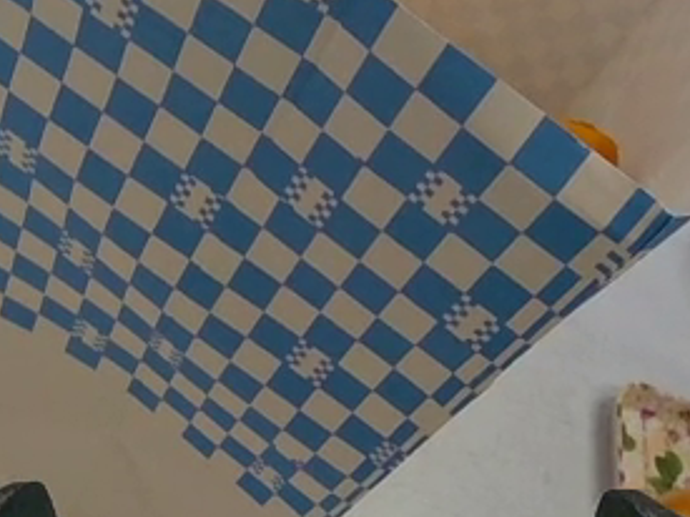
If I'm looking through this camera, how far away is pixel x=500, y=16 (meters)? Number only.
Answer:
0.473
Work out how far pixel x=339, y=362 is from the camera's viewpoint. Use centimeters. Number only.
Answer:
25.2
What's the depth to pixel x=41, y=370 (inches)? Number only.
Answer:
12.4
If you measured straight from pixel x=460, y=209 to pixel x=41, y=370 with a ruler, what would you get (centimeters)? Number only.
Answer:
16.6
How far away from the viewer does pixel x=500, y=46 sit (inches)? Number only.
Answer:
18.9
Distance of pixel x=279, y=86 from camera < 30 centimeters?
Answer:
Yes.
